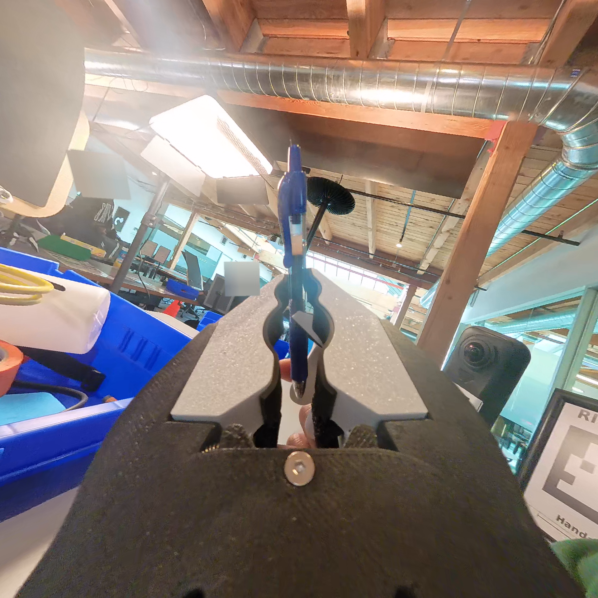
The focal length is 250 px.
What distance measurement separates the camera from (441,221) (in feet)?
13.852

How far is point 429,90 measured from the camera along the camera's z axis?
5.098 feet

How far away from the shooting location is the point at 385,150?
2.217 meters

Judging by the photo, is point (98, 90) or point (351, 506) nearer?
point (351, 506)

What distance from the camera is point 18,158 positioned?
395 millimetres

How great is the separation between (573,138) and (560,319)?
2.695 m

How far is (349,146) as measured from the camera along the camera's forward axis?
2.322 m

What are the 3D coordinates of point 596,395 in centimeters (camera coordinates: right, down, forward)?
(364.7, 117.7, 307.5)

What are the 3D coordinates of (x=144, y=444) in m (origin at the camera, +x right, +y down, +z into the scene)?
(-0.036, 0.034, 0.058)

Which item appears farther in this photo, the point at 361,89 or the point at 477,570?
the point at 361,89

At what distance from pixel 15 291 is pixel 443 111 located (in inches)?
86.40

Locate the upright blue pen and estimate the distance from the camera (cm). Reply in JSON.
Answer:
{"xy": [295, 246], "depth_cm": 12.3}

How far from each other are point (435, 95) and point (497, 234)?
67.33 inches

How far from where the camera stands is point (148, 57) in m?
2.435

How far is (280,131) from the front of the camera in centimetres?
255.5

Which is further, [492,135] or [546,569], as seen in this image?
[492,135]

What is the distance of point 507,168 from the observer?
166.8 centimetres

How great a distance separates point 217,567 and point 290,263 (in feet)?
0.350
